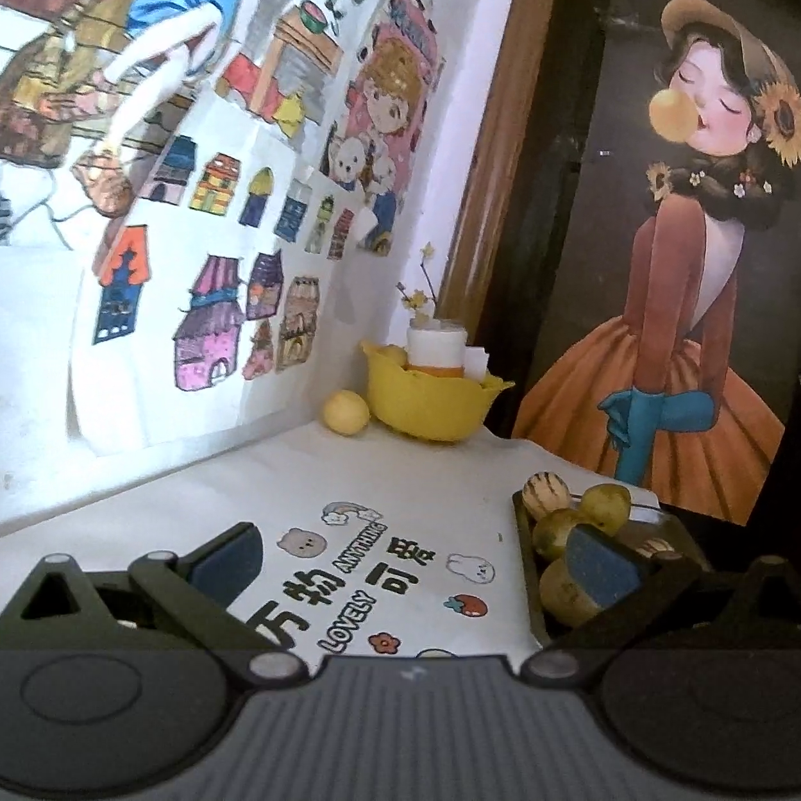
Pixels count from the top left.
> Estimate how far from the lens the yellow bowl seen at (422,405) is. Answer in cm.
61.2
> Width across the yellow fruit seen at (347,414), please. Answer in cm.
5.9
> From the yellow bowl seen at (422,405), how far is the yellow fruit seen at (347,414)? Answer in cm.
9.8
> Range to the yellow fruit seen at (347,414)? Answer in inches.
22.9
